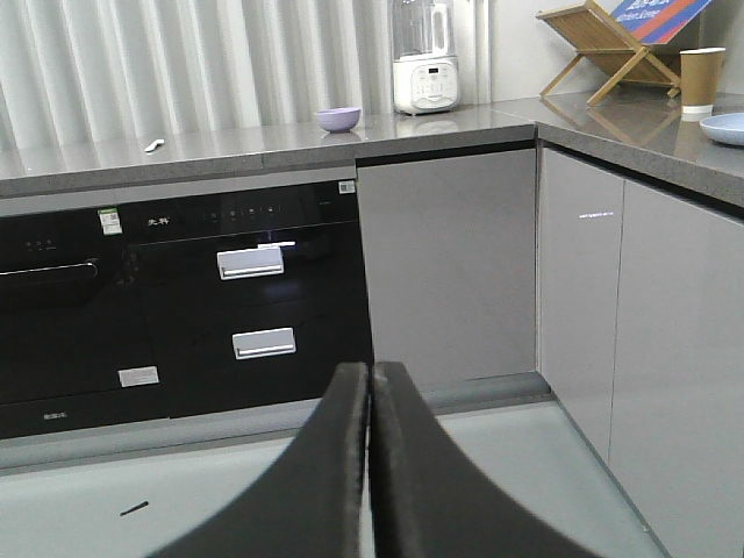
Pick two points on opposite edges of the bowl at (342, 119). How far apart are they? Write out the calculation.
True size ≈ 11.3 cm
Endpoints: (318, 122), (359, 118)
Size in the image = sqrt((359 - 318)^2 + (122 - 118)^2) = 41 px
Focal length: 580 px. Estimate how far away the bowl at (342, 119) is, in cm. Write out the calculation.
Distance from the camera = focal length * true size / size in the image = 580 * 11.3 / 41 = 159.9 cm
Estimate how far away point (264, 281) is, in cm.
153.9
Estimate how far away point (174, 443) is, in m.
1.70
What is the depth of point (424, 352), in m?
1.66
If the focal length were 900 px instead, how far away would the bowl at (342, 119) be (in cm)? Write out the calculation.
Distance from the camera = focal length * true size / size in the image = 900 * 11.3 / 41 = 248.0 cm
